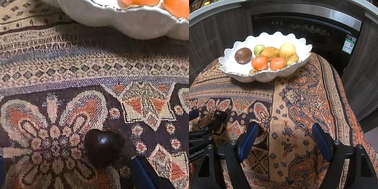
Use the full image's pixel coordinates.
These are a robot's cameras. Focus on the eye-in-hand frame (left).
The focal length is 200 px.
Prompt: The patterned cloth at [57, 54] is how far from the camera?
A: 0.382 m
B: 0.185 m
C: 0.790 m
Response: B

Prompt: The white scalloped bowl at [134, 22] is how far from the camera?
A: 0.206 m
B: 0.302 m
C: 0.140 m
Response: C

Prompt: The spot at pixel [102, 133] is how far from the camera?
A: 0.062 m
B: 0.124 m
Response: B

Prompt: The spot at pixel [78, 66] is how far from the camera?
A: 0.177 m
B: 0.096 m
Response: A

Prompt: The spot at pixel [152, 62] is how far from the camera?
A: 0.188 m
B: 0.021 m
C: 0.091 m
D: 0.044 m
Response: A

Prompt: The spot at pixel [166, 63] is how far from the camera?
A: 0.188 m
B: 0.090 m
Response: A

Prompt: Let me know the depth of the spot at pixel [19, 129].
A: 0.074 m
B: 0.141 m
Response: B

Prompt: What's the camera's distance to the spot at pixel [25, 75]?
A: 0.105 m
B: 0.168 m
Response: B

